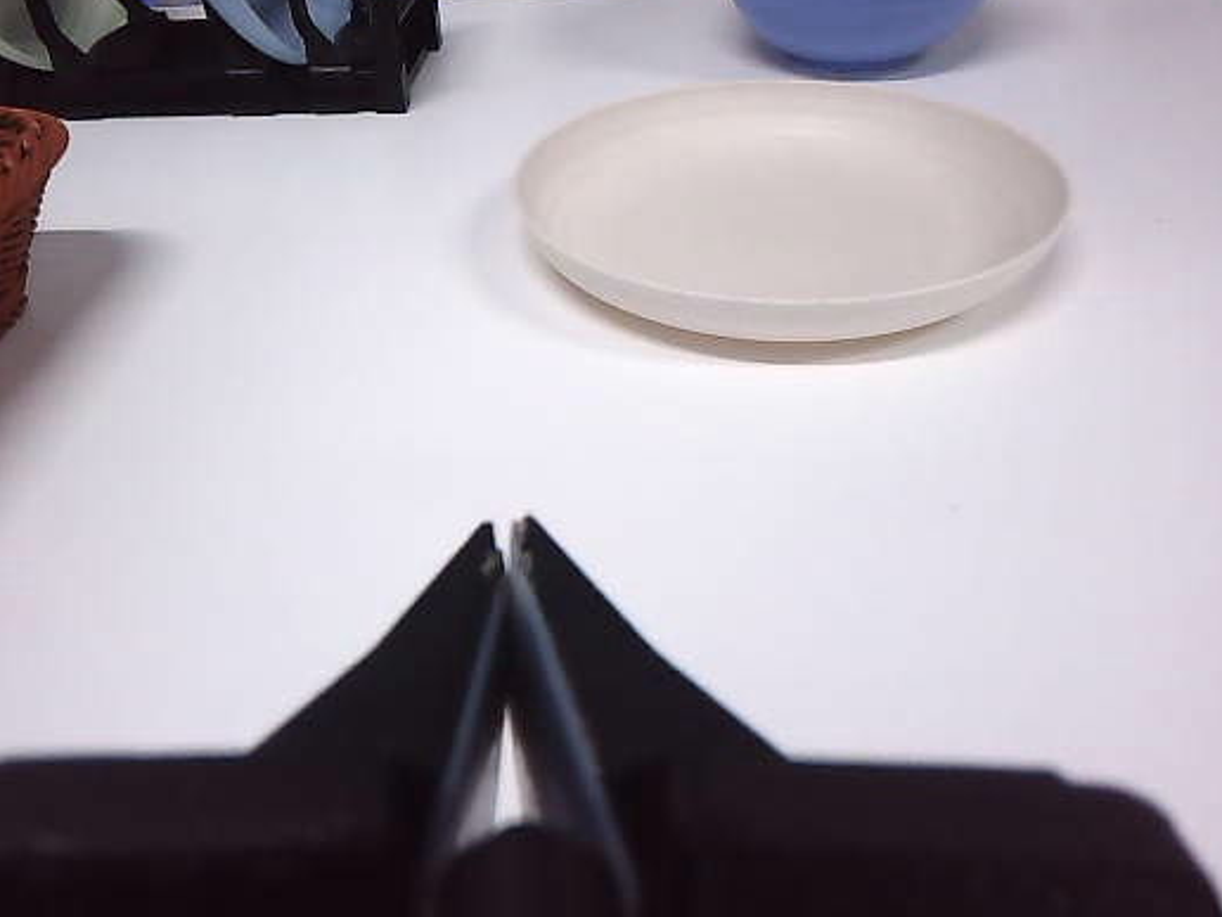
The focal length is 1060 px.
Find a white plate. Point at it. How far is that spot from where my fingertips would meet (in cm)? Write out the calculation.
Where the fingertips would meet: at (517, 601), depth ≈ 12.3 cm
White plate: at (761, 212), depth ≈ 43.1 cm
Forward = object depth - fingertip depth = 43.1 - 12.3 = 30.8 cm
Right of the fingertips ≈ 10.1 cm
Down from the fingertips ≈ -8.3 cm
Distance = sqrt(forward^2 + right^2 + down^2) = sqrt(30.8^2 + 10.1^2 + (-8.3)^2) = 33.5 cm
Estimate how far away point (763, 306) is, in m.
0.330
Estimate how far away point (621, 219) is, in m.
0.434
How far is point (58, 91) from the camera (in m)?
0.593
